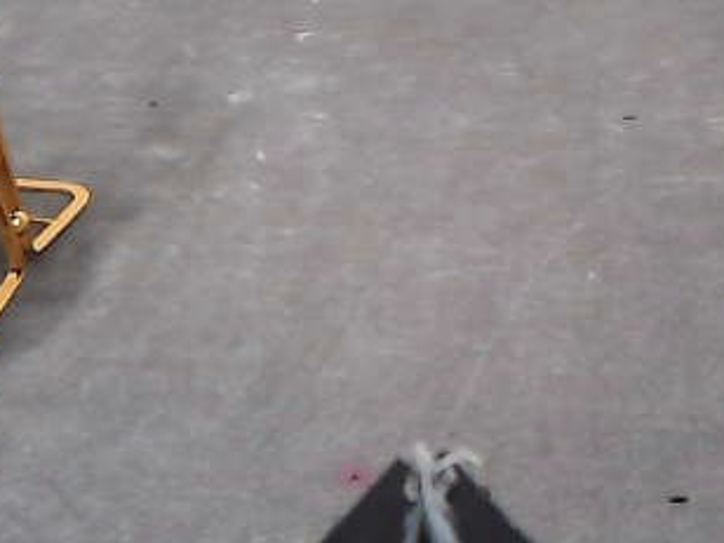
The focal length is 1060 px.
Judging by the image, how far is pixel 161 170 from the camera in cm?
45.0

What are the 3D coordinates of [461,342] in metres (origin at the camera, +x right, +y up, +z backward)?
(0.033, -0.023, -0.344)

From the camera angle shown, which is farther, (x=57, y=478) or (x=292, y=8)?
(x=292, y=8)

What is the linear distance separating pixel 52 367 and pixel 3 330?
0.098 ft

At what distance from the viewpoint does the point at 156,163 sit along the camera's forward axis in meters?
0.456

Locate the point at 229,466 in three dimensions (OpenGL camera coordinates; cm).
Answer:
(-3.7, -5.5, -30.1)

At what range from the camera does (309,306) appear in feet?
1.193

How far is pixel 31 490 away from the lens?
11.71 inches

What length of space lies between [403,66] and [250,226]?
0.164 metres

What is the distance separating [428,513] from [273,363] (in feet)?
0.759

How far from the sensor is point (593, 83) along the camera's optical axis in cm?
51.1

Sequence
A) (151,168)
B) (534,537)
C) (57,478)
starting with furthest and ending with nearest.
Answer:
(151,168) > (57,478) > (534,537)

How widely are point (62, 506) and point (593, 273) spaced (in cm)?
19.3

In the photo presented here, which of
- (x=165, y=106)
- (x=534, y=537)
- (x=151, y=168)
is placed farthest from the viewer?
(x=165, y=106)

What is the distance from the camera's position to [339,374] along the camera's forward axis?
332 mm

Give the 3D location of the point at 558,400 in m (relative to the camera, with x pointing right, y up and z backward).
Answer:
(0.060, -0.039, -0.318)

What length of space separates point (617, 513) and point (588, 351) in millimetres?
70

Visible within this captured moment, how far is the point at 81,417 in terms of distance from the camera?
321 mm

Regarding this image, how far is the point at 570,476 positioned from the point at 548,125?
0.223 meters

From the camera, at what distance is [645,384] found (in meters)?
0.323

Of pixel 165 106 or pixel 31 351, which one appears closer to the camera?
pixel 31 351

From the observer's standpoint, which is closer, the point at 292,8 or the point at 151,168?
the point at 151,168

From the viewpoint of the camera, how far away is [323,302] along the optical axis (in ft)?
1.201
